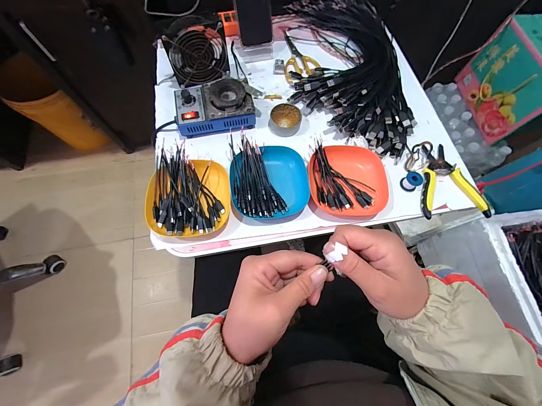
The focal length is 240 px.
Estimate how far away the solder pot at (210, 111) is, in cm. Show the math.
Edge pixels: (175, 120), (255, 107)
Real span ≈ 16.2 cm
Span in pixels = sqrt((255 - 175)^2 + (120 - 107)^2) = 81 px
Distance = focal length * real span / span in pixels = 240 * 16.2 / 81 = 48.0 cm
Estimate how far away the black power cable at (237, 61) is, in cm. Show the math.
Edge pixels: (233, 40), (242, 81)
Real span ≈ 9.9 cm
Span in pixels = sqrt((242 - 233)^2 + (81 - 40)^2) = 42 px
Distance = focal length * real span / span in pixels = 240 * 9.9 / 42 = 56.6 cm
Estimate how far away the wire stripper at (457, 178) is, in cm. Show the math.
Edge pixels: (426, 143), (426, 219)
Real span ≈ 14.5 cm
Span in pixels = 219 - 143 = 76 px
Distance = focal length * real span / span in pixels = 240 * 14.5 / 76 = 45.8 cm
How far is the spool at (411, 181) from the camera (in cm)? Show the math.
Edge pixels: (419, 173), (403, 190)
Real span ≈ 4.4 cm
Span in pixels = sqrt((419 - 403)^2 + (190 - 173)^2) = 23 px
Distance = focal length * real span / span in pixels = 240 * 4.4 / 23 = 45.9 cm
